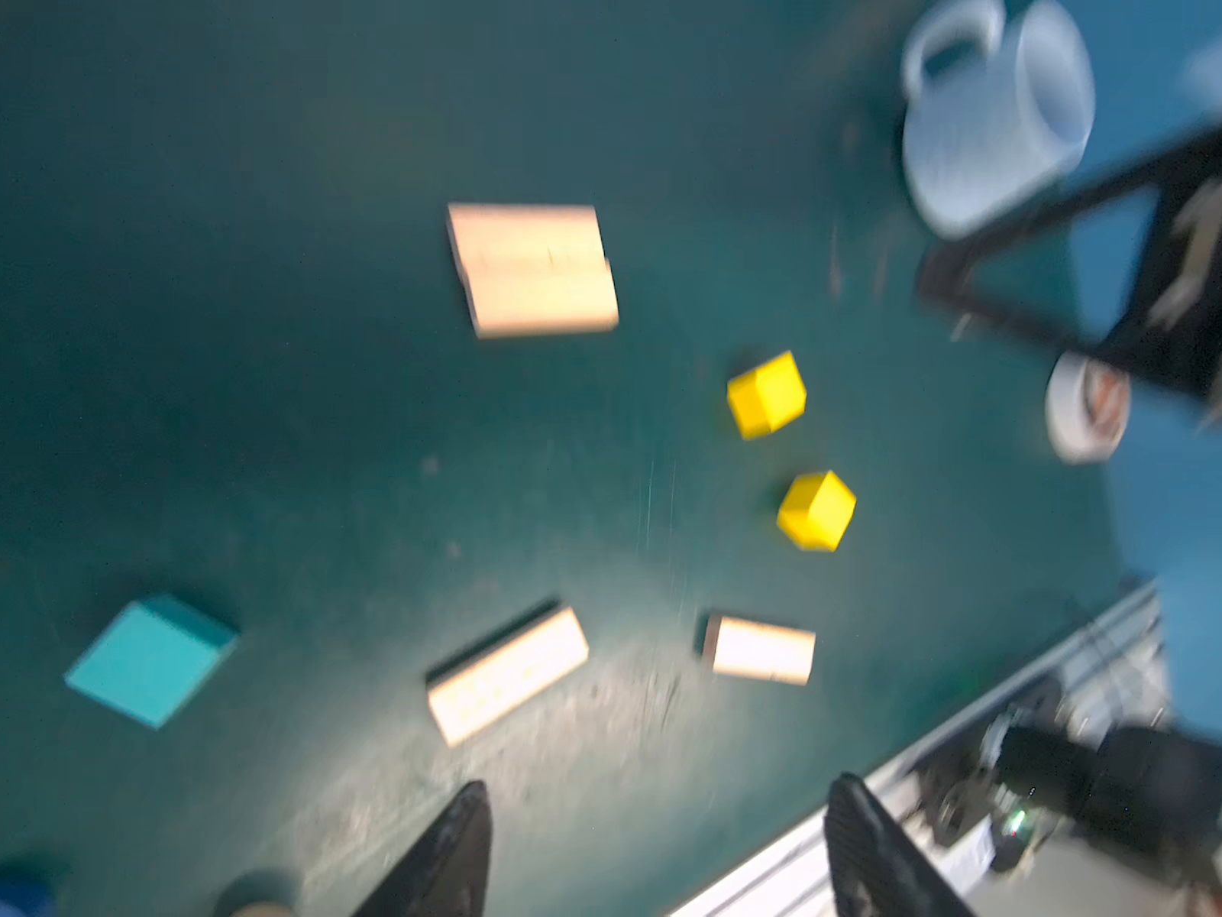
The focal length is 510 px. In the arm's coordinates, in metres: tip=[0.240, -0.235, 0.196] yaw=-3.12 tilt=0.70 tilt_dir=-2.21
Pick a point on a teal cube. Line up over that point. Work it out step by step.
Teal cube: pixel (157, 651)
Where the gripper would land: (484, 641)
Offset right in the picture ≈ -0.116 m
Offset up in the picture ≈ 0.012 m
Picture right, in the arm's axes = (cos(yaw), sin(yaw)) = (cos(-3.12), sin(-3.12)) = (-1.000, -0.022)
Picture up, in the arm's axes = (-sin(yaw), cos(yaw)) = (0.022, -1.000)
Move = offset right × picture right + offset up × picture up = -0.116 × (-1.000, -0.022) + 0.012 × (0.022, -1.000) = (0.116, -0.009) m
New position = tip + move = (0.240, -0.235) + (0.116, -0.009) = (0.356, -0.244) m
Length of the move = √(0.116² + (-0.009)²) = 0.116 m
Lined up before moving (within 0.02 m)? 0.116 ≥ 0.02, so no
